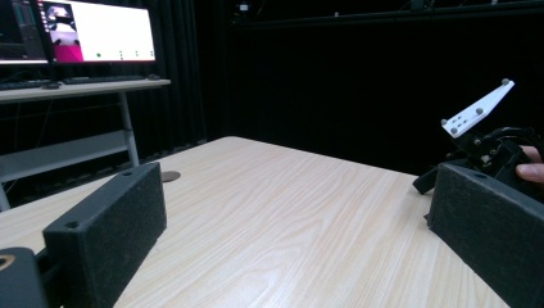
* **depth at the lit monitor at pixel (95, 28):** 1.71 m
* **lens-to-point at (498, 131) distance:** 0.30 m
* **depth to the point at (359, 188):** 0.44 m
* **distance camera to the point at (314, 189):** 0.44 m
